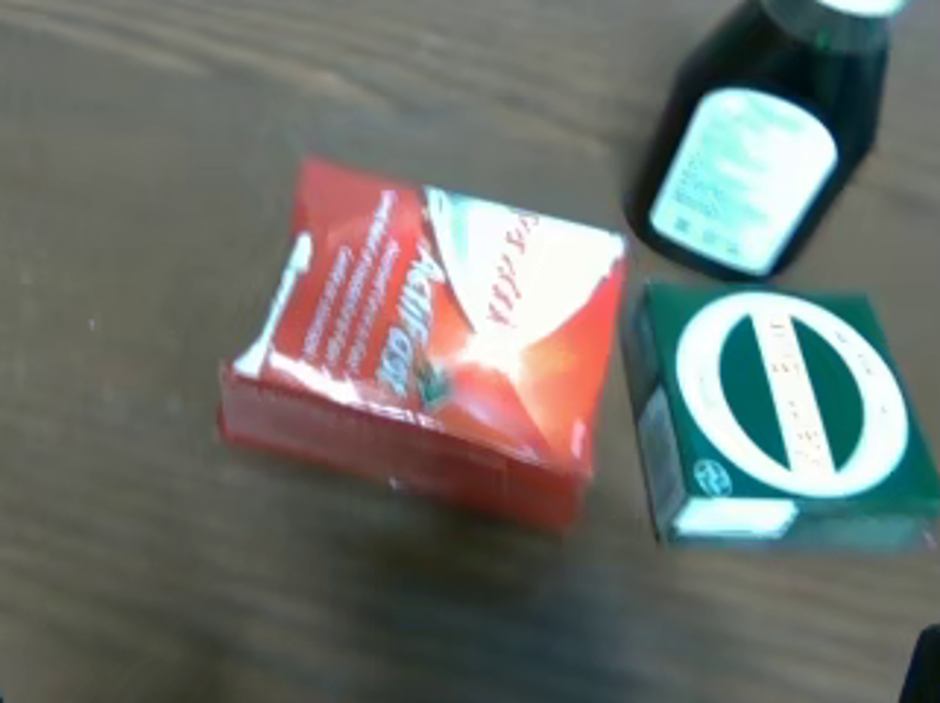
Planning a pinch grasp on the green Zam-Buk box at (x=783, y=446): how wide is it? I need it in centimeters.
Approximately 6.6 cm
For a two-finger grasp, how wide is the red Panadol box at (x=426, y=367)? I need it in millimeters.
Approximately 77 mm
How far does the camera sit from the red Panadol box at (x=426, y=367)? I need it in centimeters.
Approximately 21.2 cm
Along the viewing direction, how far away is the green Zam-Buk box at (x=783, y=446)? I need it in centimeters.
Approximately 22.0 cm
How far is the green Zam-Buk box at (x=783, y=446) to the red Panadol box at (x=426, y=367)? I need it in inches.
Approximately 3.3 in
